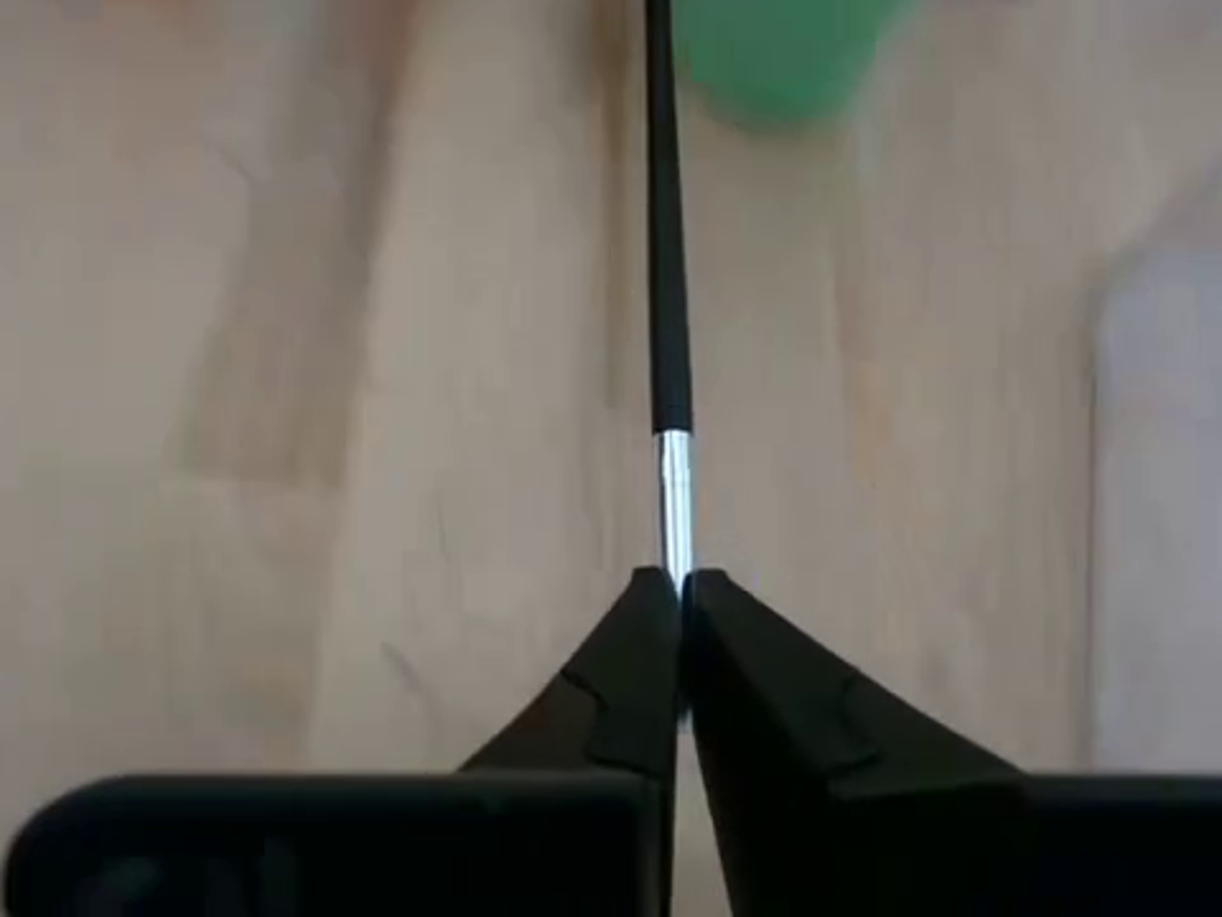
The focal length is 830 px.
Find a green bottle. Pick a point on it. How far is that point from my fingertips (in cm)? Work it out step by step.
Where the fingertips would meet: at (676, 604), depth ≈ 10.9 cm
Green bottle: at (775, 54), depth ≈ 18.2 cm
Forward = object depth - fingertip depth = 18.2 - 10.9 = 7.3 cm
Right of the fingertips ≈ 2.9 cm
Down from the fingertips ≈ -10.9 cm
Distance = √(forward² + right² + down²) = √(7.3² + 2.9² + (-10.9)²) = 13.4 cm
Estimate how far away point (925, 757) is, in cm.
6.0
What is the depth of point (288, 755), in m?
0.123
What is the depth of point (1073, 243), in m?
0.196
